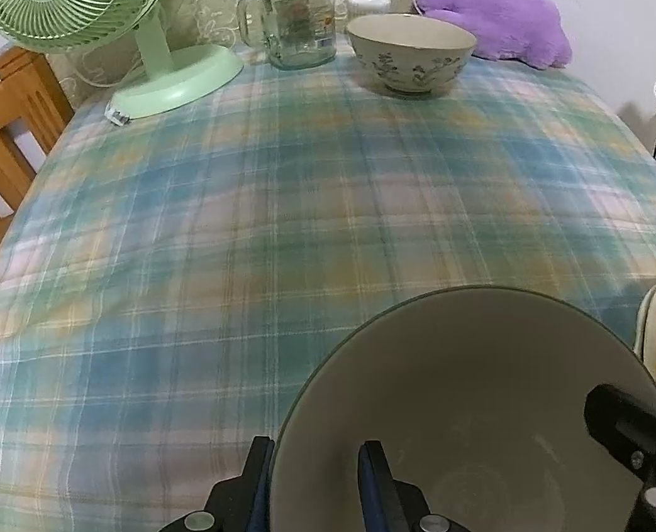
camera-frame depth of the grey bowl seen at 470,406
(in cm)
Somewhere near 12.8 cm.
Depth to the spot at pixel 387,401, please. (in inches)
4.7 in.
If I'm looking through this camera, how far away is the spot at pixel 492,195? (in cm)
26.7 cm from the camera.
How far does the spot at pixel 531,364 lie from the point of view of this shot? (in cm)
It's roughly 11.9 cm from the lens.
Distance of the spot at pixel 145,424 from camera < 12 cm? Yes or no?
No.
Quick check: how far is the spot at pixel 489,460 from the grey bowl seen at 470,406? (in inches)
About 1.0 in apart.
